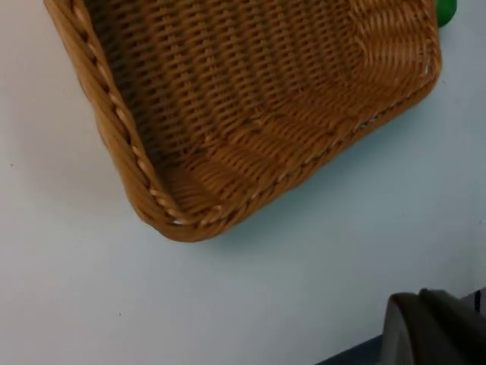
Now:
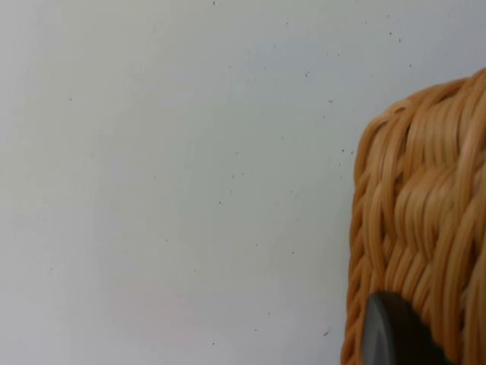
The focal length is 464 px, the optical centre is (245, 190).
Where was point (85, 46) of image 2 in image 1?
out of view
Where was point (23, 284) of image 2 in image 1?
out of view
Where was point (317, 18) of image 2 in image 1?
out of view
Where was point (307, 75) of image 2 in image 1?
out of view
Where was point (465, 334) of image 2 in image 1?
on the gripper
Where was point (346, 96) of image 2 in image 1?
out of view
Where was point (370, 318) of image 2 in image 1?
on the gripper
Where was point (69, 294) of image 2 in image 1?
out of view
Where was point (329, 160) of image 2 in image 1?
out of view
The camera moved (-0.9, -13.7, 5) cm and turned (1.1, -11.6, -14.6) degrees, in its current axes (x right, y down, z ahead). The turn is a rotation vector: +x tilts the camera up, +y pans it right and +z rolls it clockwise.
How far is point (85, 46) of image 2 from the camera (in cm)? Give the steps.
In image 1: out of view, so can't triangulate
Depth by eye: about 17.9 cm
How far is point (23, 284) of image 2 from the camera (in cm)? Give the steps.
In image 1: out of view, so can't triangulate
Depth by eye: about 18.2 cm
